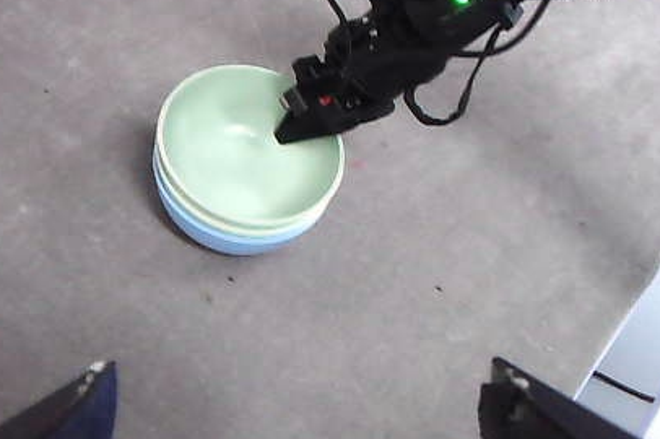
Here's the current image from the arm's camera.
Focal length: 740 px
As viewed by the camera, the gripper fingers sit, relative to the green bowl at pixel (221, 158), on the right.
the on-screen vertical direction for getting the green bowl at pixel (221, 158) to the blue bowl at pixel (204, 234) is down
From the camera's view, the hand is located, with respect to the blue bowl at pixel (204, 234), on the right.
